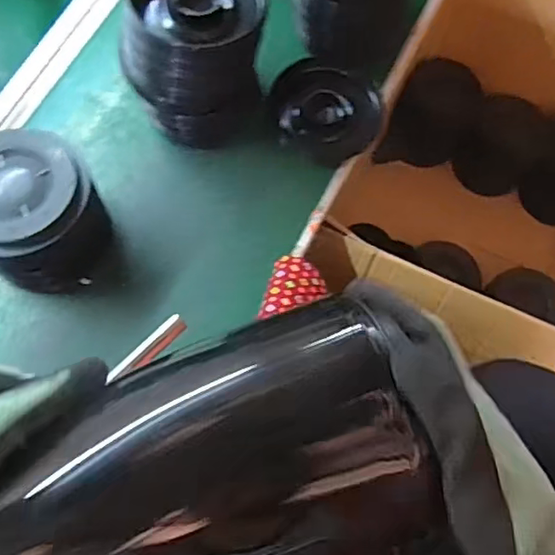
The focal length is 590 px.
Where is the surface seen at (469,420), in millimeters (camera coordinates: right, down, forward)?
(79, 59, 243)

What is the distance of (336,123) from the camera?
650mm

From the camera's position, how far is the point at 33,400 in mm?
265

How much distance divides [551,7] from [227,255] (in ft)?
2.051

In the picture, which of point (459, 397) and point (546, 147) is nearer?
point (459, 397)

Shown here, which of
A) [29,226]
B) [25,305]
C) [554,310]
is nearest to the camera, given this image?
[29,226]

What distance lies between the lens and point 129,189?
613 mm

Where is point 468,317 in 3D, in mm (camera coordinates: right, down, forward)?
(204, 43, 626)

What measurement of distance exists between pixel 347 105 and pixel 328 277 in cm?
18.9

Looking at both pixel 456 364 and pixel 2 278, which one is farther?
pixel 2 278

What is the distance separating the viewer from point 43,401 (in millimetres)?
267

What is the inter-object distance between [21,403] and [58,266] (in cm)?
35.6

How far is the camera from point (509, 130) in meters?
1.028

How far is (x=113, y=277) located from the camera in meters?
0.596

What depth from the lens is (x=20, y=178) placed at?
51.2 cm

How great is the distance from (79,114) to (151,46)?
14.9 cm

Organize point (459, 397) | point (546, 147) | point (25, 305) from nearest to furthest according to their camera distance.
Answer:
1. point (459, 397)
2. point (25, 305)
3. point (546, 147)

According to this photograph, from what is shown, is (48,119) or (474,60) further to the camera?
(474,60)

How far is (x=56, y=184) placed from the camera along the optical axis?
19.69 inches

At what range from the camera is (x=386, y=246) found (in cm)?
94.8

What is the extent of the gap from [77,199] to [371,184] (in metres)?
0.616

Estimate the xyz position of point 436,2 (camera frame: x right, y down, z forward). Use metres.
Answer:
(0.189, -0.328, 0.701)

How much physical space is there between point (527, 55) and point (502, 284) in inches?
13.92
